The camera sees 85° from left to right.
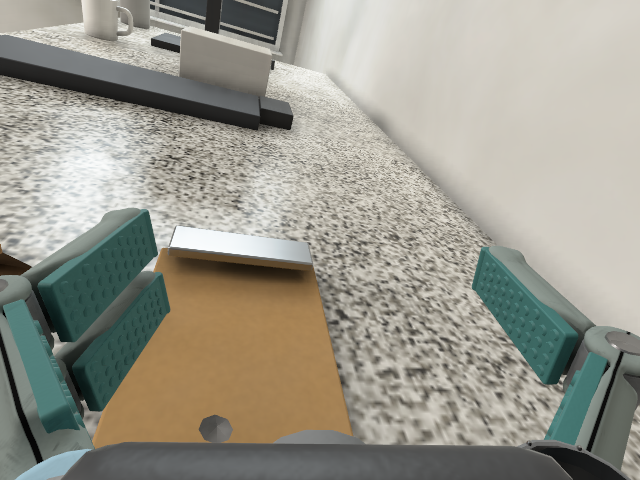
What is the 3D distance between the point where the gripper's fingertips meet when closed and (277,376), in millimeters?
95

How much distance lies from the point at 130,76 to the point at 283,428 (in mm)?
605

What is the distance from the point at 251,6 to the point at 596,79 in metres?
2.427

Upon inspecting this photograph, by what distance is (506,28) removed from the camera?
49.1 centimetres

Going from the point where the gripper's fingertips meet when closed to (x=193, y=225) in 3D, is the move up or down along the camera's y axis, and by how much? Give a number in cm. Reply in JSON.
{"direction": "up", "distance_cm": 2.2}

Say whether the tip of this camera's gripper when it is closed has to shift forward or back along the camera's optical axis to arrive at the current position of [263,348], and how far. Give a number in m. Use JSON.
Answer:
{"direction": "forward", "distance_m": 0.076}

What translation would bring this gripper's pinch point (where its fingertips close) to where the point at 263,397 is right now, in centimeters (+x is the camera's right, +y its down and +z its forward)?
(-2.9, 7.3, 5.0)

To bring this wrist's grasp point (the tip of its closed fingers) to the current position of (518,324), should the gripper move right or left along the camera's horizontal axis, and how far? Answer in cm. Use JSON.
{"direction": "right", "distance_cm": 6.0}

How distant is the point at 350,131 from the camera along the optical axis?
2.483ft

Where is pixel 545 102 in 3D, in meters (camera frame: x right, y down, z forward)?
(0.269, -0.164, 0.413)

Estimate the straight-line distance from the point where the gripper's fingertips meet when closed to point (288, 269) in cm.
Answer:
14.9

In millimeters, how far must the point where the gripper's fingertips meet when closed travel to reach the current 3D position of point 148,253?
61

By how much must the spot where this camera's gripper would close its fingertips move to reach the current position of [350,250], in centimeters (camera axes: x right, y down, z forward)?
(3.1, 0.1, 21.2)

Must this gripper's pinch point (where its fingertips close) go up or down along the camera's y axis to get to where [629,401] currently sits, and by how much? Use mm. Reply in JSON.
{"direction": "down", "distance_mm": 25}

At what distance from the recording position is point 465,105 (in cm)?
55.6

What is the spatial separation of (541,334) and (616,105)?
0.366 m

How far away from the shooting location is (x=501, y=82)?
487 mm

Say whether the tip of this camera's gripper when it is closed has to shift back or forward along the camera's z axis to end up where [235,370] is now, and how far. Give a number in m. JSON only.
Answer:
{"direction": "forward", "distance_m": 0.059}

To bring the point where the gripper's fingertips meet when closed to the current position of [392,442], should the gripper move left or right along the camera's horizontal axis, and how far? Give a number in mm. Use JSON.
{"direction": "right", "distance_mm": 40}

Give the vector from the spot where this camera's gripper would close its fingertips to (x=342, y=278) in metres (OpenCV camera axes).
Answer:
(0.020, 0.024, 0.170)
